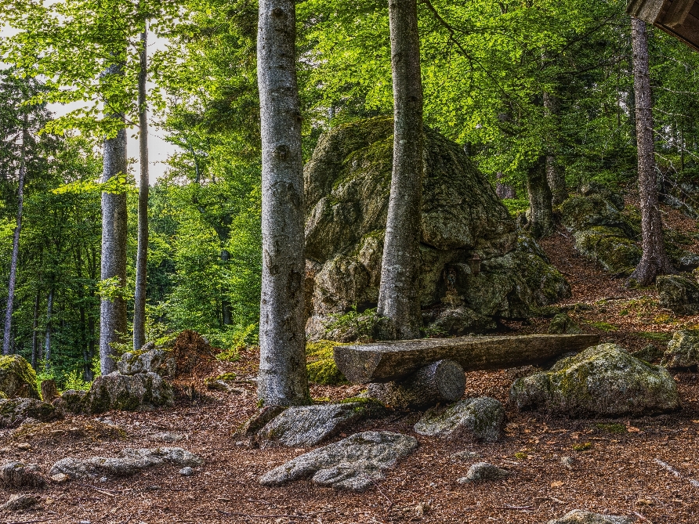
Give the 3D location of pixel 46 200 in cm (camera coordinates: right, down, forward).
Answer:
(-1625, -332, 2427)

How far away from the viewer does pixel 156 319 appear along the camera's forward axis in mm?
36832

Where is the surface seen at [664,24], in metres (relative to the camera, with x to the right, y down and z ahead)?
(2.68, -2.02, 3.94)

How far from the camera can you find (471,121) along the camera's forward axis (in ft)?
39.2

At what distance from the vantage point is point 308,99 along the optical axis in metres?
15.5

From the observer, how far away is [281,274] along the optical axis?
5.59 metres

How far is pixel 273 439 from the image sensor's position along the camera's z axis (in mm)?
4969

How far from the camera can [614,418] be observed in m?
4.79

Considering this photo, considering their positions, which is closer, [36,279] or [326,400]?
[326,400]

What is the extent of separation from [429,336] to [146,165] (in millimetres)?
7710

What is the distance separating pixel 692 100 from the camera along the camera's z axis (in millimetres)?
17580

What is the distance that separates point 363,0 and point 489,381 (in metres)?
7.71

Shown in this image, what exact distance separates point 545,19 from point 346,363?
39.3 ft

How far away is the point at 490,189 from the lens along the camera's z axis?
35.3 feet

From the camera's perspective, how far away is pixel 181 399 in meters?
7.20

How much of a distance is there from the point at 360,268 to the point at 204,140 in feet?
48.9

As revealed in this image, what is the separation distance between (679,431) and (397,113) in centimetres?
570

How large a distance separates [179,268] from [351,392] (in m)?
16.9

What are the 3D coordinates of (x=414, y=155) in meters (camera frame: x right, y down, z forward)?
(1.06, -1.75, 7.56)

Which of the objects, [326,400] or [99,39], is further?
[99,39]

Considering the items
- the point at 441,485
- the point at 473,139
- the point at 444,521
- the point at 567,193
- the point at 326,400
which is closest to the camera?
the point at 444,521

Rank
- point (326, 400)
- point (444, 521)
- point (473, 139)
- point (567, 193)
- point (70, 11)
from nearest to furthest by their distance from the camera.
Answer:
1. point (444, 521)
2. point (326, 400)
3. point (70, 11)
4. point (473, 139)
5. point (567, 193)
